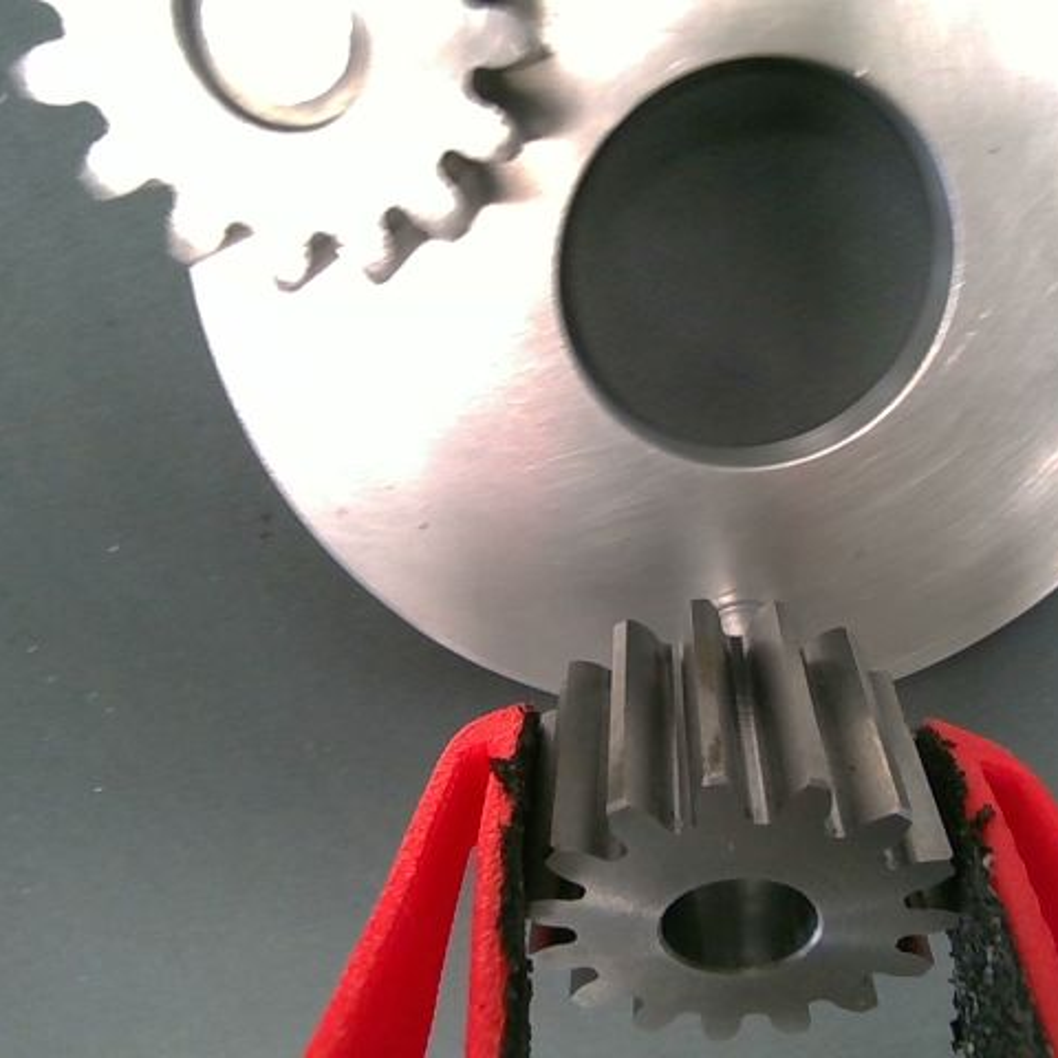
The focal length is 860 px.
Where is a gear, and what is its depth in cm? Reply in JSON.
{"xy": [746, 838], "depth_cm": 7.6}
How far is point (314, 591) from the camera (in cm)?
12.9
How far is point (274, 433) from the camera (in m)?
0.111
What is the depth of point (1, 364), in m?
0.110
